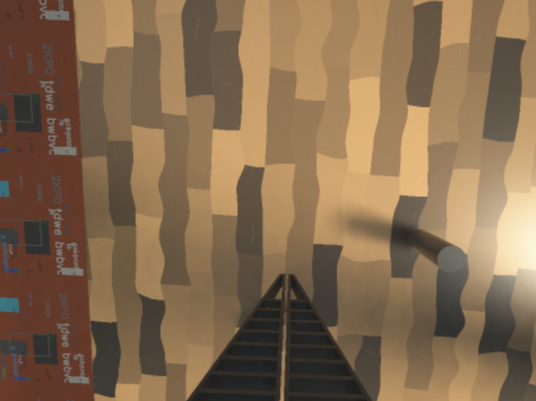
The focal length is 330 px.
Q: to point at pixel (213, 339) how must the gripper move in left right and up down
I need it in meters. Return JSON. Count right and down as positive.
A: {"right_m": -0.076, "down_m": 0.139}
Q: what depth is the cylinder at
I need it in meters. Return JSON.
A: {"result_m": 0.246}
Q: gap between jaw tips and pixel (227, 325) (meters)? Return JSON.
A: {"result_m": 0.173}
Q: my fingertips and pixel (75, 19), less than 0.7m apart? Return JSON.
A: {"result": true}
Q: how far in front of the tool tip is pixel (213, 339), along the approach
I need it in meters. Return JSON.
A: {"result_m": 0.099}
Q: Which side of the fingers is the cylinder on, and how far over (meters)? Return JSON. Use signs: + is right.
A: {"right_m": 0.112}
